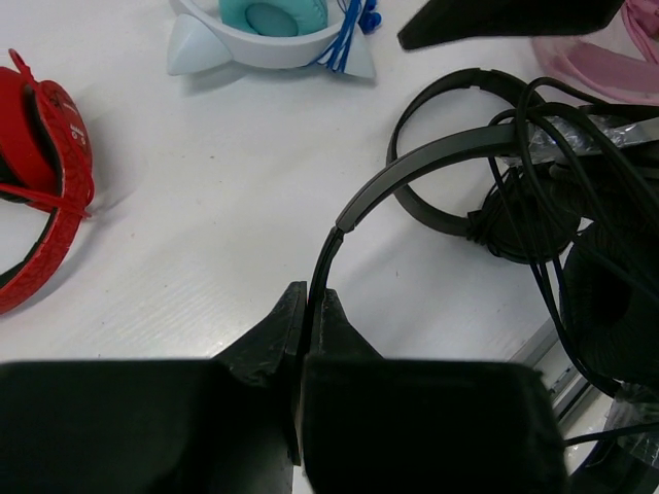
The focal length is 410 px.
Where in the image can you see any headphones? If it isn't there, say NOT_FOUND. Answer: column 432, row 163
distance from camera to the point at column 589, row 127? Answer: 11.3 cm.
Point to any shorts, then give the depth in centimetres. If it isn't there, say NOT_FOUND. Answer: NOT_FOUND
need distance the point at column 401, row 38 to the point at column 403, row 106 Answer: 20.3 cm.
